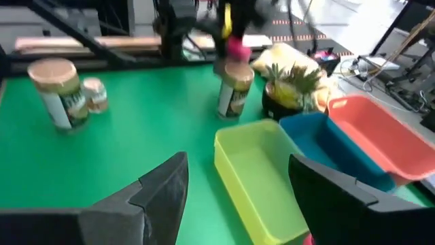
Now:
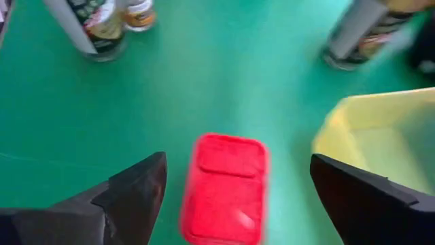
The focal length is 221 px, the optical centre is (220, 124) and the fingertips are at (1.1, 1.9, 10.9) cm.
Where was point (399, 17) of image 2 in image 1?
[242, 92]
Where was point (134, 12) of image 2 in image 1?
[97, 101]
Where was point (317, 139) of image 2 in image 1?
[215, 160]
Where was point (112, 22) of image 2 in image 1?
[83, 108]
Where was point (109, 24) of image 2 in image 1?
[82, 109]
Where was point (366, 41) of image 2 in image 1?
[232, 104]
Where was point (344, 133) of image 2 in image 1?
[224, 155]
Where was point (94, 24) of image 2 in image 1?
[74, 109]
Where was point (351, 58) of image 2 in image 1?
[229, 114]
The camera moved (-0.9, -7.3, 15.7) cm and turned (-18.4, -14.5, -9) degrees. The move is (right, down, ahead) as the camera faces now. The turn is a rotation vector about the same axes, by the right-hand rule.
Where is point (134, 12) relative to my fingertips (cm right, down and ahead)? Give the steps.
Same point in image 1: (97, 101)
Lens distortion: small, but the shift is too small to rely on once the turn is undone
Depth by eye ≈ 24.8 cm
Right of the camera ≈ -9.8 cm
Down from the camera ≈ -12.7 cm
From the fingertips = (right, down, depth) − fingertips = (-9.8, -12.7, 24.8) − (1.1, 1.9, 10.9) = (-10.9, -14.6, 13.9) cm
Between the fingers? no
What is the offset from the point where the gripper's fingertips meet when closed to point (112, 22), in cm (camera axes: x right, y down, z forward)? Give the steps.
Same point in image 1: (83, 108)
Lens distortion: small
Without the rotation = (83, 108) rotated by (18.4, 14.5, 9) degrees = (152, 21)
Parallax in x = 152 − 112 = 40 px
Pixels from centre = 152 − 220 = -68 px
Depth = (focal length × move right − pixels from centre × move ahead) ÷ parallax = (221 × (-0.9) − (-68) × 15.7) ÷ 40 = (-198.9 − (-1067.6)) ÷ 40 = 868.7 ÷ 40 = 21.7 cm
Right of the camera ≈ -10.8 cm
Down from the camera ≈ -10.1 cm
From the fingertips = (right, down, depth) − fingertips = (-10.8, -10.1, 21.7) − (1.1, 1.9, 10.9) = (-11.9, -12.0, 10.8) cm
Between the fingers? no
